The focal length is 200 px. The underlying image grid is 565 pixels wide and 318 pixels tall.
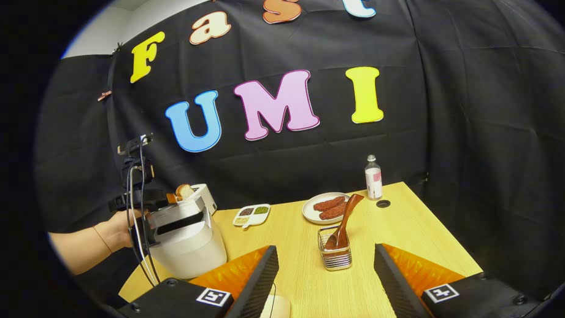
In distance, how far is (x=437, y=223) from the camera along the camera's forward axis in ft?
1.368

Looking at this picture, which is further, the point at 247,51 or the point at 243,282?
the point at 247,51

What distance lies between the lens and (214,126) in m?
0.914

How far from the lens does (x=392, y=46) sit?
708mm

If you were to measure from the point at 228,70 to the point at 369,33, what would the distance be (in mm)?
713

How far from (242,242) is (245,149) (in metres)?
0.485

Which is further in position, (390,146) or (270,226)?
(390,146)

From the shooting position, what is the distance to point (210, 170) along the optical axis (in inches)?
38.64

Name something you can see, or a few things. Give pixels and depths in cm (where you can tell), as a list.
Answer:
- holder [335, 254]: 39.7 cm
- bottle [373, 177]: 64.1 cm
- pale tray [275, 315]
- small divided dish [251, 215]: 80.8 cm
- cooker [188, 240]: 44.0 cm
- spoon [345, 223]: 44.3 cm

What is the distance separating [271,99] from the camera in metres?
0.855

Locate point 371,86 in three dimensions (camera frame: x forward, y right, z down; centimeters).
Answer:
(78.3, 39.2, -38.3)

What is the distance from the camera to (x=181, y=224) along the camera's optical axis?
511 millimetres

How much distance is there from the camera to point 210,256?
475 mm

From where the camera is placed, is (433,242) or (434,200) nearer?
(433,242)

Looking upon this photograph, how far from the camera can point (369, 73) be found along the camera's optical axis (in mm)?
766

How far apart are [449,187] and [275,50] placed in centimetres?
112.7

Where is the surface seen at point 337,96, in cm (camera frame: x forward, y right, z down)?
(81.8, 23.7, -31.9)

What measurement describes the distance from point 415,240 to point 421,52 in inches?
39.45
